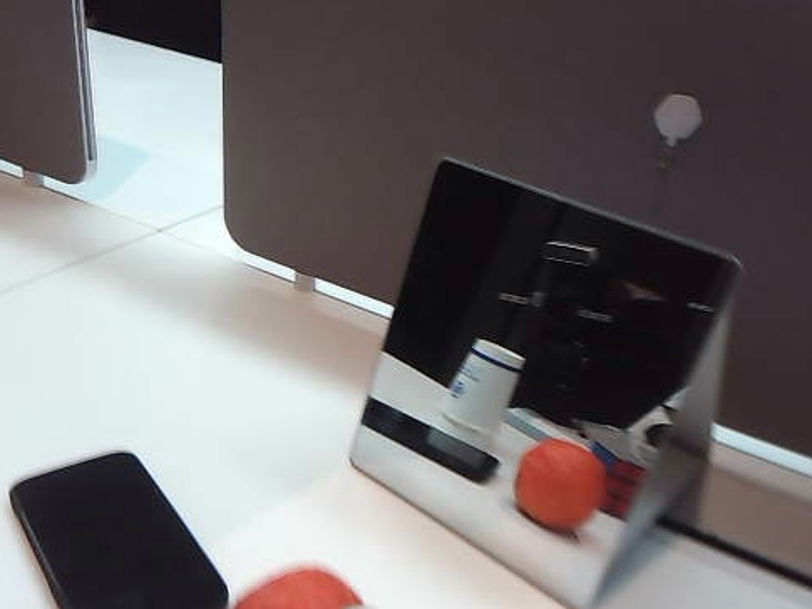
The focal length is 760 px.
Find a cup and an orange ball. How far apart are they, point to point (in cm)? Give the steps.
Cup: at (486, 378), depth: about 48.8 cm
Orange ball: at (561, 477), depth: about 45.9 cm
Gap across the image: about 7.2 cm
Depth gap = 48.8 - 45.9 = 2.9 cm
Distance = sqrt(gap across the image^2 + depth gap^2) = sqrt(7.2^2 + 2.9^2) = 7.8 cm
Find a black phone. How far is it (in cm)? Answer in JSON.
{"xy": [133, 583], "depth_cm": 43.0}
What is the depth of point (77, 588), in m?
0.423
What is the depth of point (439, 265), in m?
0.495
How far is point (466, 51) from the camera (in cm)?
59.3
